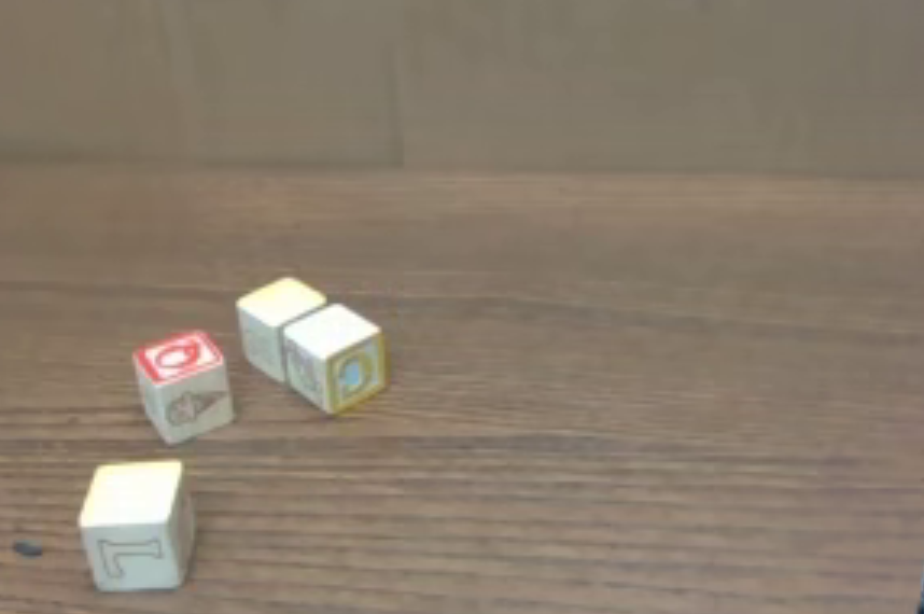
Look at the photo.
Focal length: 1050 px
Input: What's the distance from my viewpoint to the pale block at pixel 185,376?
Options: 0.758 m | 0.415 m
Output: 0.415 m
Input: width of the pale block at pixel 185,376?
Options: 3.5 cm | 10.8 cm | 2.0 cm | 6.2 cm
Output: 3.5 cm
